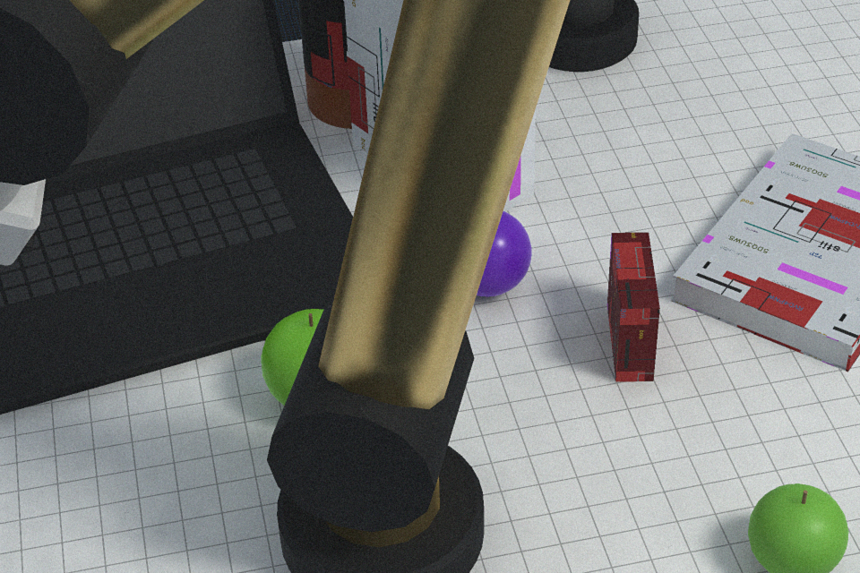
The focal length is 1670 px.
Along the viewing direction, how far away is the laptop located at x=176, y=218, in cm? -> 131
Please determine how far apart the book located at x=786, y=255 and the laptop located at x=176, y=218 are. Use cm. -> 47
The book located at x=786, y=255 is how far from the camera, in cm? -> 124
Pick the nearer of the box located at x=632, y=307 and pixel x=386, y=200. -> pixel x=386, y=200
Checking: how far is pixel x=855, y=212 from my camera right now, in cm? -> 128
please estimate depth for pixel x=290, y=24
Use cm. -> 300
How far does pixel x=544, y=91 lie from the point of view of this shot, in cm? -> 145
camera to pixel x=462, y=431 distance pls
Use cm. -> 115
